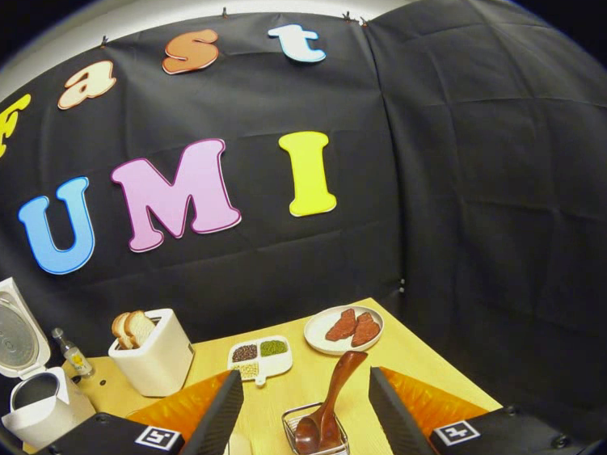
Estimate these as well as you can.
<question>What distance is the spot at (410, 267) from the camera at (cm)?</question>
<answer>I'd say 93.3 cm.</answer>
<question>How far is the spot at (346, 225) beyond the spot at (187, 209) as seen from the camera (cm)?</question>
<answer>It's 17.9 cm farther away.</answer>
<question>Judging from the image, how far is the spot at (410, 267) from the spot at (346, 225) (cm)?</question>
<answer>About 32.9 cm apart.</answer>
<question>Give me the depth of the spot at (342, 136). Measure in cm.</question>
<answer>Maybe 84.5 cm.</answer>
